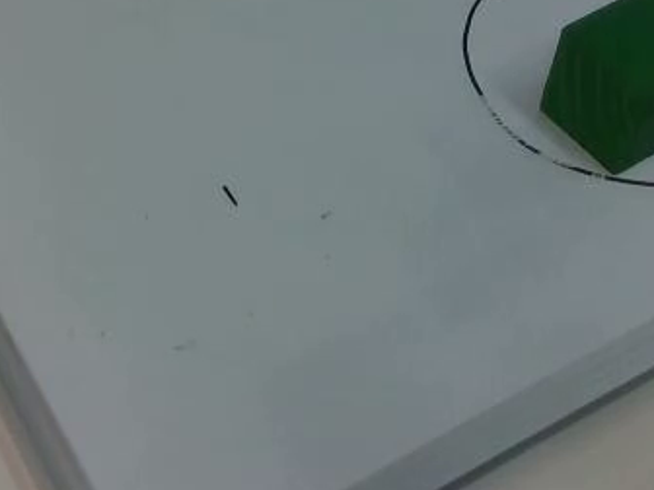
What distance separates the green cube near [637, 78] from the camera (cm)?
48.2
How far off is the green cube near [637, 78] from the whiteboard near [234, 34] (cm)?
19.1
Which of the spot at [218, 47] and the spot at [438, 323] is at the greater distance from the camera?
spot at [218, 47]
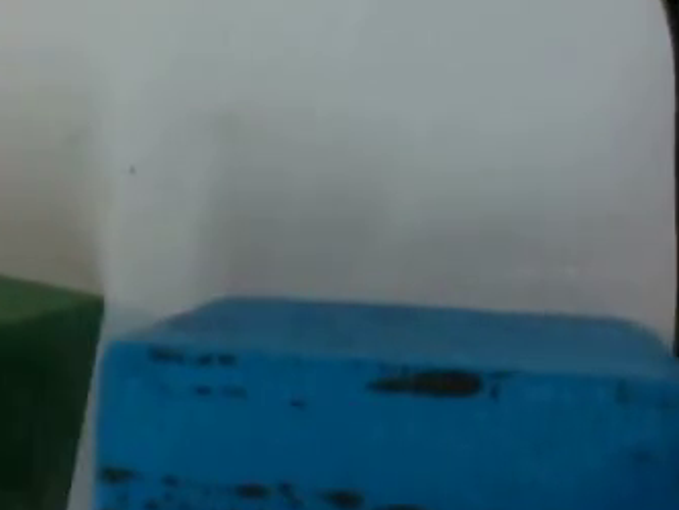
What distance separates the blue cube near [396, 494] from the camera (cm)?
10.1
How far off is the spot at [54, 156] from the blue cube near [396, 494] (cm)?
8.2
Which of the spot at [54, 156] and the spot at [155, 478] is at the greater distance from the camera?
spot at [54, 156]
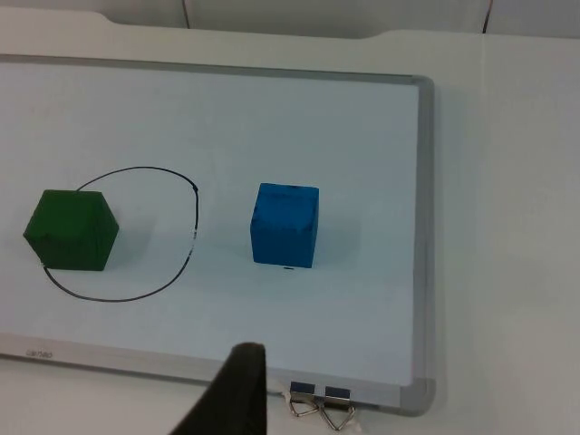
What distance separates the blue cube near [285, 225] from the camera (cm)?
43.5
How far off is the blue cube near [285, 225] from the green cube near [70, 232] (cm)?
17.1
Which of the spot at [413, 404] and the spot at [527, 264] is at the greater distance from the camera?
spot at [527, 264]
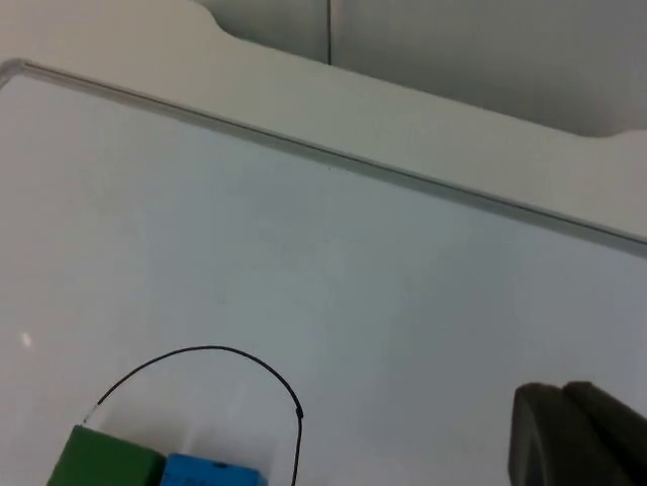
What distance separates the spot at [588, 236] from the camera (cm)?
45.5
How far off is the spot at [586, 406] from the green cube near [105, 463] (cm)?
29.4
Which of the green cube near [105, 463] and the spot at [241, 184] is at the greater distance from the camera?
spot at [241, 184]
